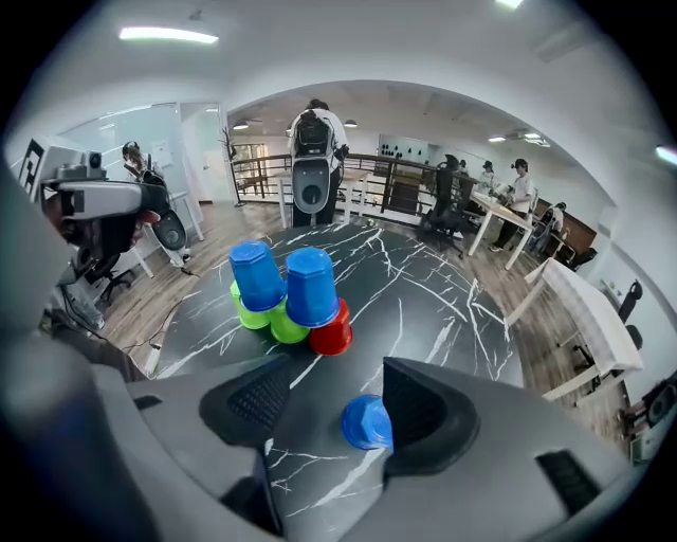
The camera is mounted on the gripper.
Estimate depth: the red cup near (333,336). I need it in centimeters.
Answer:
21.2 centimeters
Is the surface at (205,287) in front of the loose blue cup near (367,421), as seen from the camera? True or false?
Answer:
false
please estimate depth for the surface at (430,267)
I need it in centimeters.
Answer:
41.9 centimeters
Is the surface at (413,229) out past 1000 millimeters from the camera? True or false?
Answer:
true
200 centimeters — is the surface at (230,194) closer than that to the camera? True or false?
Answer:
false
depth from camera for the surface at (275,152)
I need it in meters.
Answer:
4.227 meters
